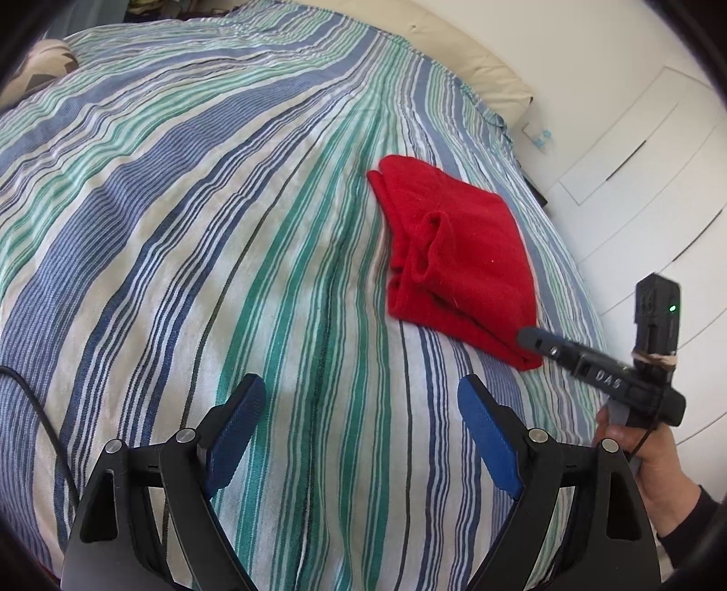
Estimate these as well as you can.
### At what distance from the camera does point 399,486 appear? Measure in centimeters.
The camera is 14.3 cm from point 399,486.

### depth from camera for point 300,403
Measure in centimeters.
Around 14.5 cm.

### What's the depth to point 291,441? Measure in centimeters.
13.2 cm, roughly.

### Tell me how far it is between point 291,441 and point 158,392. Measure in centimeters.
7.4 cm or so.

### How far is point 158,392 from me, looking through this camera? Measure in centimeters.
Approximately 10.9 cm.

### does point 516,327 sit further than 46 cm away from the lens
no

